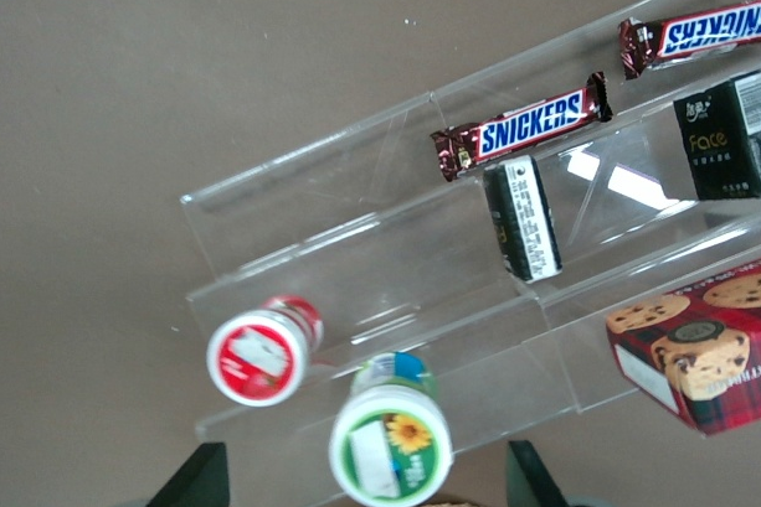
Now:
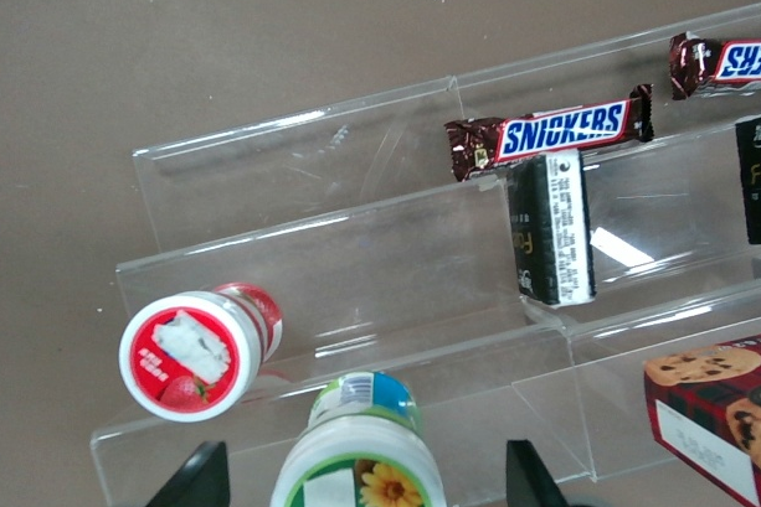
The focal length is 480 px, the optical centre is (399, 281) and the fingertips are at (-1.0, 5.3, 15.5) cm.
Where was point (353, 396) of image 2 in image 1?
[380, 371]
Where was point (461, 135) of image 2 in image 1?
[444, 142]
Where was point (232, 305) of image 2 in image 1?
[282, 317]
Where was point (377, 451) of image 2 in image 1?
[395, 407]
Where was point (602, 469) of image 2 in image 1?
[585, 402]
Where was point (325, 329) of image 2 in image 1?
[356, 321]
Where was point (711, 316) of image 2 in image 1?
[660, 271]
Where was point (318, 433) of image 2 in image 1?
[356, 400]
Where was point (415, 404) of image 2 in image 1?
[428, 372]
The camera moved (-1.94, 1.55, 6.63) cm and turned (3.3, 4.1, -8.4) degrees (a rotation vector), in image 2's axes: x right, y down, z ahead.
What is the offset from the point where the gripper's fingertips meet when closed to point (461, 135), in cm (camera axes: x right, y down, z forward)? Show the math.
In image 1: (444, 142)
Lens distortion: small
With the camera's turn undone = (444, 142) rotated by (-3.3, -4.1, 8.4) degrees = (427, 177)
Parallax in y = 177 - 135 = 42 px
Pixels from centre = 177 - 281 = -104 px
Depth = (focal length * move down - pixels from centre * move ahead) / parallax = (480 * 1.55 - (-104) * 6.63) / 42 = (744 - (-689.52)) / 42 = 1433.52 / 42 = 34.1 cm
Right of the camera = (x - centre x) * depth / focal length = (461 - 399) * 34.1 / 480 = 4.4 cm
Down from the camera = (y - centre y) * depth / focal length = (135 - 281) * 34.1 / 480 = -10.4 cm
Offset = (right, down, depth) - fingertips = (4.4, -10.4, 34.1) - (-1.0, 5.3, 15.5) = (5.4, -15.7, 18.6) cm
Between the fingers? no
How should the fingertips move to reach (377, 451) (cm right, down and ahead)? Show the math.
In image 1: (395, 407)
Lens distortion: small
With the camera's turn undone = (395, 407) rotated by (-3.3, -4.1, 8.4) degrees = (339, 433)
Parallax in x = 339 - 377 = -38 px
Pixels from centre = 339 - 399 = -60 px
Depth = (focal length * move right - pixels from centre * move ahead) / parallax = (480 * (-1.94) - (-60) * 6.63) / (-38) = (-931.2 - (-397.8)) / (-38) = -533.4 / (-38) = 14.0 cm
Right of the camera = (x - centre x) * depth / focal length = (377 - 399) * 14.0 / 480 = -0.6 cm
Down from the camera = (y - centre y) * depth / focal length = (451 - 281) * 14.0 / 480 = 5.0 cm
Offset = (right, down, depth) - fingertips = (-0.6, 5.0, 14.0) - (-1.0, 5.3, 15.5) = (0.4, -0.3, -1.5) cm
Between the fingers? yes
